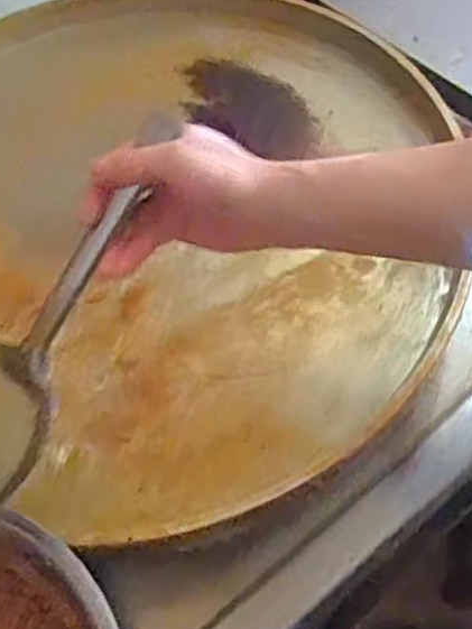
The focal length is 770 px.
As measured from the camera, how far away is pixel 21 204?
2.079 ft

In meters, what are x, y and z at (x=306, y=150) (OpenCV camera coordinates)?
(0.065, -0.152, 0.696)

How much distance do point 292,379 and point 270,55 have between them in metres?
0.349

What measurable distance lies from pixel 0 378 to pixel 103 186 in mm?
127

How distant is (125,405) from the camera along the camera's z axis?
21.60 inches

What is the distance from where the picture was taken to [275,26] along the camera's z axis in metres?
0.753

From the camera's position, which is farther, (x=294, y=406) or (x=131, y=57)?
(x=131, y=57)

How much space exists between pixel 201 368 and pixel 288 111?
279 mm

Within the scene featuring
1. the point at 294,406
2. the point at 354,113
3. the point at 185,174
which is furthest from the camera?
the point at 354,113

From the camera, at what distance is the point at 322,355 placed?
570 millimetres

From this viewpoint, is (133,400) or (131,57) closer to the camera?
(133,400)

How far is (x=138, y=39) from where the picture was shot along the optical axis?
0.743 meters

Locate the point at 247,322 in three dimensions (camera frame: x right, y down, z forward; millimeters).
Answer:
(8, 4, 585)

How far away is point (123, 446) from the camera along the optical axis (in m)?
0.535

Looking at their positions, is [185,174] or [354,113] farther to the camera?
[354,113]

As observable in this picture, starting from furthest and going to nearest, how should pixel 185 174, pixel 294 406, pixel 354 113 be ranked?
pixel 354 113 > pixel 294 406 > pixel 185 174

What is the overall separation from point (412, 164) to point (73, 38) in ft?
1.534

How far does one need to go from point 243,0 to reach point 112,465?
0.498 m

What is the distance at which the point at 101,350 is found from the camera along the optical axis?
1.885 ft

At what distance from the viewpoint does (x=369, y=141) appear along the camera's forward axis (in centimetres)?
67.1

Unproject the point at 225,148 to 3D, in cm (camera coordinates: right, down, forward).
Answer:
(-0.6, -9.1, 40.9)

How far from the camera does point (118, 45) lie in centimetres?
73.8

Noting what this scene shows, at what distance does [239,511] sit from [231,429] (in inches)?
2.58
